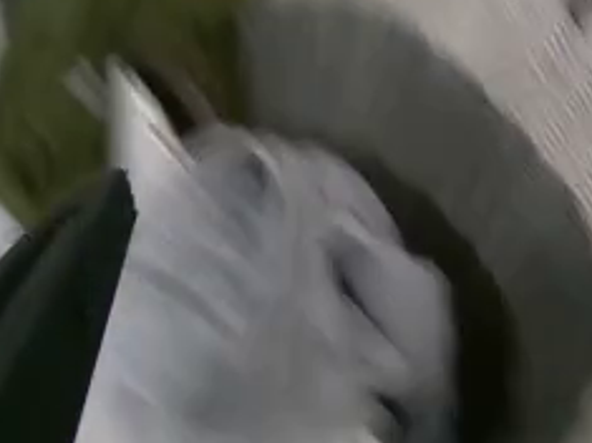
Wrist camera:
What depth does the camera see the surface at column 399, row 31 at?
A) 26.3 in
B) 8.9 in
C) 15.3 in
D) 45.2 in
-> A
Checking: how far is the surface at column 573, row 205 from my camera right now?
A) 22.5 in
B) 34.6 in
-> A
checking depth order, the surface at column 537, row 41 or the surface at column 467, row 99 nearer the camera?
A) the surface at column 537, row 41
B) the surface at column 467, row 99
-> A
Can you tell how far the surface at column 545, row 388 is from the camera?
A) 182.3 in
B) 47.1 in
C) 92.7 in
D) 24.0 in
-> D
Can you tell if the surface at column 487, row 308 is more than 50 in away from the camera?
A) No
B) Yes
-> A
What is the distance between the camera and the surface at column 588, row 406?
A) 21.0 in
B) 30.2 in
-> A
